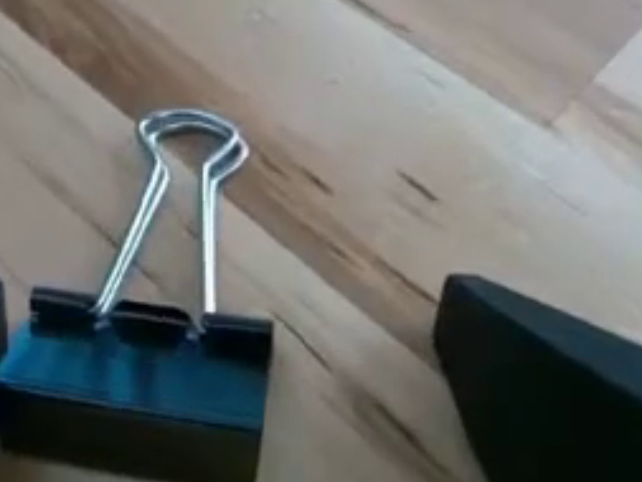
Give me the depth of pixel (506, 194). (Unit: centimeters) Digits only.
11.3
Tell me the distance from the viewpoint to the black binder clip at (138, 384). (Unit: centimeters) Digits only.
8.9
Tell me the distance from the camera to pixel (49, 232). (Unit: centimeters) Digits only.
9.9
20 cm — is pixel (425, 6) closer than that to the camera?
Yep
